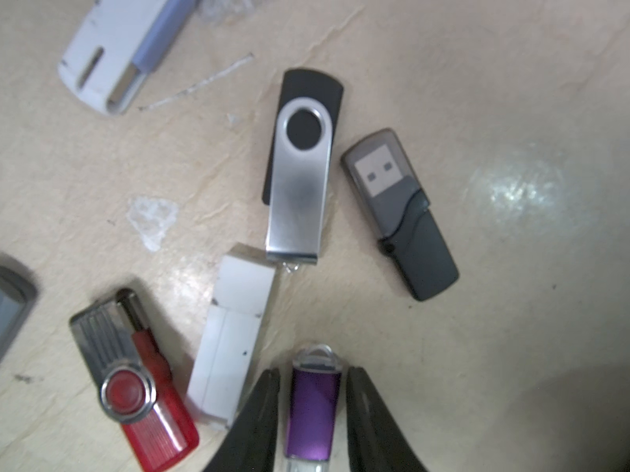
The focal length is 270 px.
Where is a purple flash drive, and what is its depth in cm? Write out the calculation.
Location: (315, 382)
Edge pixels: (290, 406), (335, 410)
Apparent size = √((335 − 290)² + (410 − 406)²) = 45 px
Actual size ≈ 1.6 cm
Distance = focal length × actual size / apparent size = 270 × 1.6 / 45 = 9.6 cm
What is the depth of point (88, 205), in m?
0.090
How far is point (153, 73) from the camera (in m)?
0.087
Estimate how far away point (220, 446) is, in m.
0.062
